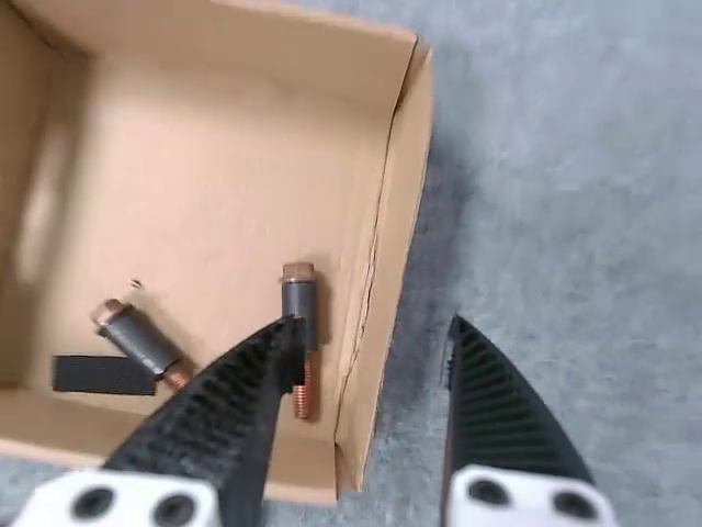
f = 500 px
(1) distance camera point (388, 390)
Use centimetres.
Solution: Depth: 24.8cm.
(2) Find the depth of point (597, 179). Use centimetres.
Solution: I'd estimate 25.3cm.
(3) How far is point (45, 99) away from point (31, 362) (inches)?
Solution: My estimate is 5.3in.
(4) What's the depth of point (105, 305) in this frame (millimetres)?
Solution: Roughly 239mm.
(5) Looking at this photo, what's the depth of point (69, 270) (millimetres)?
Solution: Its depth is about 254mm.
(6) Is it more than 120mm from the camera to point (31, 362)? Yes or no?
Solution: yes
